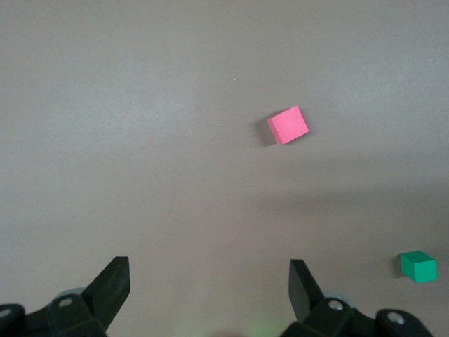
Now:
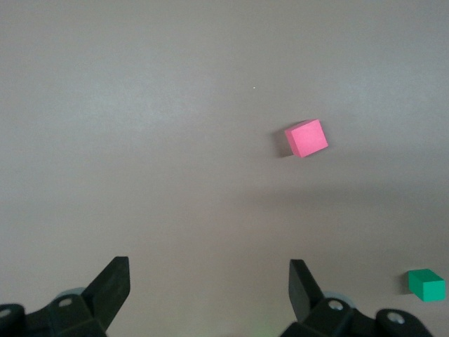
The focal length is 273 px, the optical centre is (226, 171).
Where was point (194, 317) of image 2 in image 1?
[189, 311]
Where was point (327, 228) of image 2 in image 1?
[316, 215]
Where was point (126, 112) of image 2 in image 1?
[112, 110]
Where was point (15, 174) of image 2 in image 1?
[8, 176]
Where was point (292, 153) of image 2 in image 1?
[274, 141]
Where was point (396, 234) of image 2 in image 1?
[385, 218]
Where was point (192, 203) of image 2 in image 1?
[181, 197]
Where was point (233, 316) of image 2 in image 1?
[228, 308]
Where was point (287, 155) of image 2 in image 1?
[270, 144]
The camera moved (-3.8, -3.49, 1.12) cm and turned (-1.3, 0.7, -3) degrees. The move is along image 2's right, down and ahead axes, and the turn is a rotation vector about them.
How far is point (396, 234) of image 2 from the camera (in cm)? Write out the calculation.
In image 1: (385, 218)
Lens distortion: small
Corrected for the turn = (385, 218) rotated by (1.3, -0.7, 3) degrees = (377, 219)
Disparity in x = 377 − 396 = -19 px
Pixels from centre = 377 − 226 = 151 px
Depth = (focal length × move right − pixels from centre × move ahead) / disparity = (273 × (-3.8) − 151 × 1.12) / (-19) = (-1037.4 − 169.12) / (-19) = -1206.52 / (-19) = 63.5 cm
